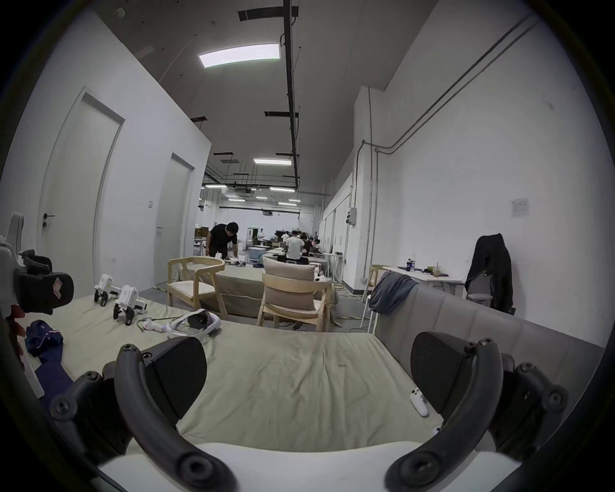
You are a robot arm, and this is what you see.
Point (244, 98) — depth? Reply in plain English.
Its depth is about 423 cm.
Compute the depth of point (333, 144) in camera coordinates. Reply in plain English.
The depth is 684 cm.
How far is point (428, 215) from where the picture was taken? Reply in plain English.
Looks like 231 cm.
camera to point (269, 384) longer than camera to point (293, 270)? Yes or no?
No.
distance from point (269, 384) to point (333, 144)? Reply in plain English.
Approximately 801 cm.
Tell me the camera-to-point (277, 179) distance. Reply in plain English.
Depth: 870 cm.
